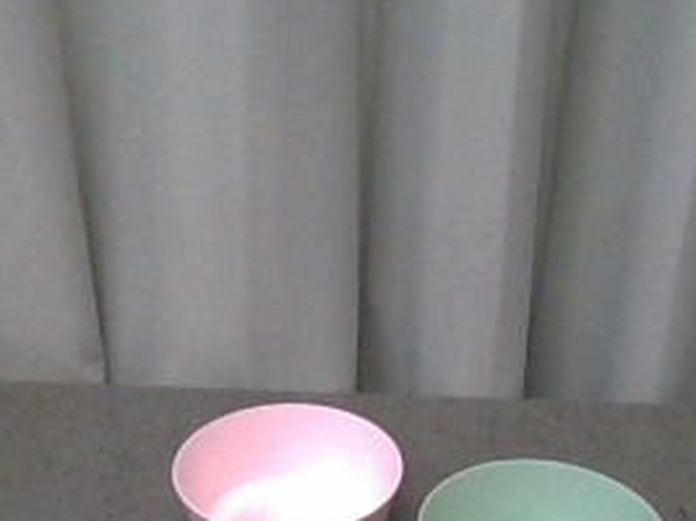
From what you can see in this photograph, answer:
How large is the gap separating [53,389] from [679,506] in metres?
0.411

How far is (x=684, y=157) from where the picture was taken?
0.644 metres

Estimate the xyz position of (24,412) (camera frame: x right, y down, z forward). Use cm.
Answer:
(-21.3, 10.1, 67.4)

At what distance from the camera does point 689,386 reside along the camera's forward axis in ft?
2.380

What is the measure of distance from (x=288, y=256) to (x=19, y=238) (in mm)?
171

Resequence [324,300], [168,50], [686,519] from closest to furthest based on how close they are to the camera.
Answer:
1. [686,519]
2. [168,50]
3. [324,300]

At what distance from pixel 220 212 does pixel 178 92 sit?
7.6 cm

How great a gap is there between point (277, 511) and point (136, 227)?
0.215 metres

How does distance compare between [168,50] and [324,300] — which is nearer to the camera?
[168,50]

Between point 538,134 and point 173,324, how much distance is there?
267 millimetres

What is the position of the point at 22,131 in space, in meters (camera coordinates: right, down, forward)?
(-0.194, -0.075, 0.629)

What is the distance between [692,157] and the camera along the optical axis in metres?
0.643

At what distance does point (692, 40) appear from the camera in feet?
2.042

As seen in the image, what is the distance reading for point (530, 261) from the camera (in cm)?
67.2

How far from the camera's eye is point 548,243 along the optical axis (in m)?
0.693

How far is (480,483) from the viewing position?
1.762ft

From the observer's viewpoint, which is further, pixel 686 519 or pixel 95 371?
pixel 95 371

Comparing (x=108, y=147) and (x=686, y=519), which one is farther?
(x=108, y=147)

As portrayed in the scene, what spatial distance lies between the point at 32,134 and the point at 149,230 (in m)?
0.094

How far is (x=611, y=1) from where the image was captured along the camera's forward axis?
0.633 meters

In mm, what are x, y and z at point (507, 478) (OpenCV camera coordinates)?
(84, 115, 541)

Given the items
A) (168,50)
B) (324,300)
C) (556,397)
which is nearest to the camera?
(168,50)

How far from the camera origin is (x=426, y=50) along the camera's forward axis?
630 millimetres
